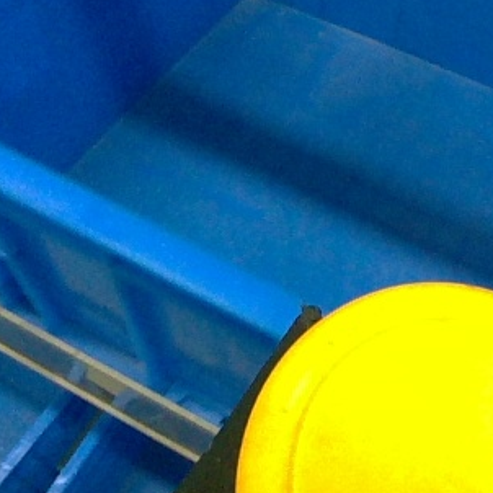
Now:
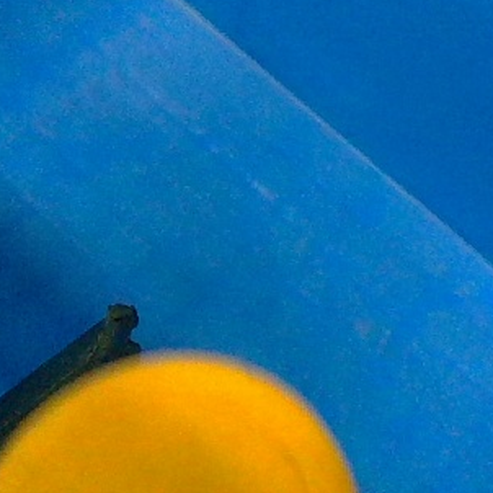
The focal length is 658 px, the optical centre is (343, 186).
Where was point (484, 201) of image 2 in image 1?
out of view
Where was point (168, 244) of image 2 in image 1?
[405, 146]
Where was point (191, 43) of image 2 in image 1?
[372, 52]
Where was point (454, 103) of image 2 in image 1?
out of view
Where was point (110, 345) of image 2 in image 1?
on the gripper
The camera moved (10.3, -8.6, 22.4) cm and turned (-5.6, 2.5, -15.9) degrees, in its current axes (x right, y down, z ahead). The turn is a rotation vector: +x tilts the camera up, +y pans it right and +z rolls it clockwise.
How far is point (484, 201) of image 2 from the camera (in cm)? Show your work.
Match in image 1: out of view, so can't triangulate
Estimated depth ≈ 25.8 cm
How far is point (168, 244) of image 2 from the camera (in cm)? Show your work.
Match in image 1: (405, 146)
Lens distortion: small
Without the rotation = (405, 146) rotated by (5.6, -2.5, 15.9) degrees = (394, 97)
Parallax in x = 394 - 168 = 226 px
Pixels from centre = 394 - 343 = 51 px
Depth = (focal length · move right - pixels from centre · move ahead) / parallax = (658 · 10.3 - 51 · 22.4) / 226 = (6777.4 - 1142.4) / 226 = 5635 / 226 = 24.9 cm
